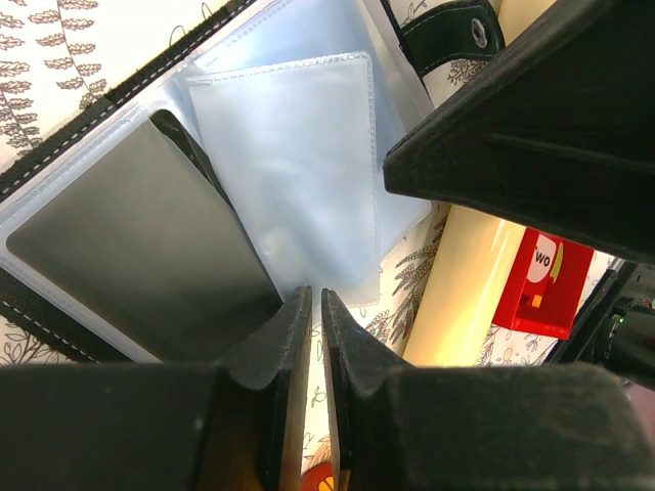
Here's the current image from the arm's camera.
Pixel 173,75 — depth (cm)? 11.5 centimeters.
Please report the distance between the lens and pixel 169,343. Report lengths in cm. 12.6 centimeters.
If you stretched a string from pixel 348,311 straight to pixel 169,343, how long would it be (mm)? 58 millimeters.
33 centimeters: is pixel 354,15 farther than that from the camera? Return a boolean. False
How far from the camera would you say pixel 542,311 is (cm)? 21.6 centimeters.
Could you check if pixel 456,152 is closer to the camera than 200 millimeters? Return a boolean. True
